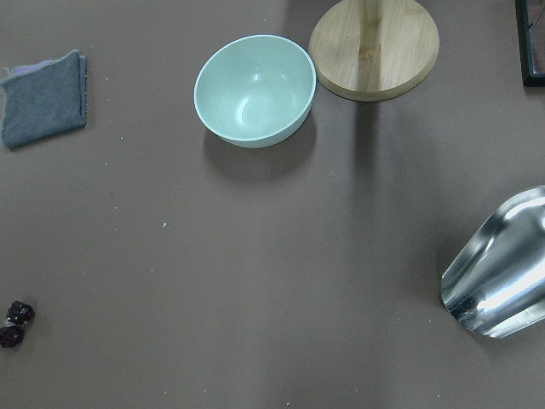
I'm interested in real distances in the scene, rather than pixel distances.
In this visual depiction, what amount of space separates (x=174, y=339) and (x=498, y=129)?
40.0cm

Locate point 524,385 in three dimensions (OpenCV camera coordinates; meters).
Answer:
(0.213, 0.155, 0.332)

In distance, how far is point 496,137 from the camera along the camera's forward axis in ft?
1.331

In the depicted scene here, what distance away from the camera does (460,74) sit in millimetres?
437

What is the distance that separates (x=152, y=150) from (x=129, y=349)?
0.760 ft

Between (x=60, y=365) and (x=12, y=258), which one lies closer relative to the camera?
(x=60, y=365)

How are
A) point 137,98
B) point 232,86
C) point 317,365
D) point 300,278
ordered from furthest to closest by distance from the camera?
point 137,98, point 232,86, point 300,278, point 317,365

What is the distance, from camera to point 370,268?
15.30 inches

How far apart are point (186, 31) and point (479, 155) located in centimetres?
40.3

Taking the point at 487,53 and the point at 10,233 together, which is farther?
the point at 10,233

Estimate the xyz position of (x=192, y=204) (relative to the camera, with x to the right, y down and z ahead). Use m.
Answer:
(-0.094, 0.001, 0.453)

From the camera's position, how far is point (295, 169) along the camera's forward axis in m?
0.440

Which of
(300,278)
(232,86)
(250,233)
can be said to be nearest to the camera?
(300,278)

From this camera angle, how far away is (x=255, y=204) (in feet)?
1.433

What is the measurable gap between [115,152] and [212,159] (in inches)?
5.23

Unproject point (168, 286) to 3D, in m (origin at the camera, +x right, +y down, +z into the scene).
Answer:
(-0.114, 0.090, 0.426)

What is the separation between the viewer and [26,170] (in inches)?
20.43

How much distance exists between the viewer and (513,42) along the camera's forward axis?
43.6 cm

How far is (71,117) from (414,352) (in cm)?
49.3

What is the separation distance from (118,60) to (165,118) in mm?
129

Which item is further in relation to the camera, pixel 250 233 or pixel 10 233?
pixel 10 233

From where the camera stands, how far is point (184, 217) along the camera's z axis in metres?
0.449

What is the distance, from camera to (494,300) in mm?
341
